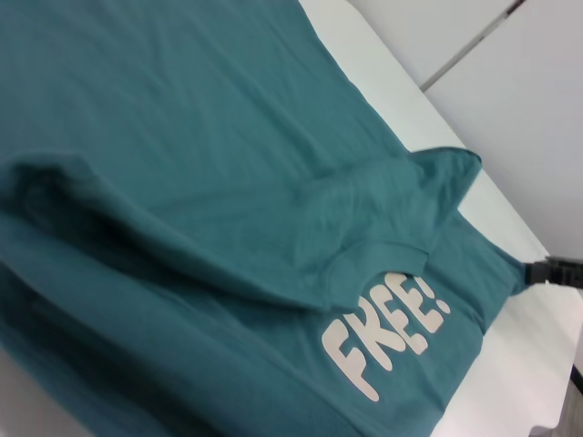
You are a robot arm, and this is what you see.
Is the surface at 138,26 or is the surface at 489,151 the farther one from the camera?
the surface at 489,151

How much farther off is the surface at 450,103 than the surface at 571,318? Round it.
18 centimetres

Depth reading at the surface at 410,42? Round it.
90 centimetres

